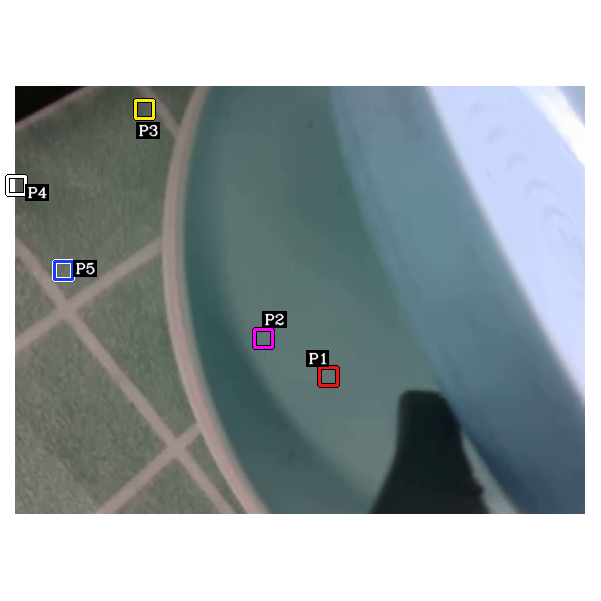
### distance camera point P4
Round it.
Along the camera's viewing axis, point P4 is 17 centimeters out.

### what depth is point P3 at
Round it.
The camera's distance to point P3 comes out to 19 centimeters.

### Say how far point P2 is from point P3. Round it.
The distance of point P2 from point P3 is about 6 centimeters.

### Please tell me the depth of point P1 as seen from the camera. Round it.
The camera's distance to point P1 comes out to 19 centimeters.

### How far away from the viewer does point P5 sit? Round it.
Point P5 lies at roughly 17 centimeters from the camera.

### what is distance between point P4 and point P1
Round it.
Between point P4 and point P1, the distance is 9 centimeters.

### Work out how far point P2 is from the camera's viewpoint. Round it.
Measured from the camera, point P2 is 19 centimeters away.

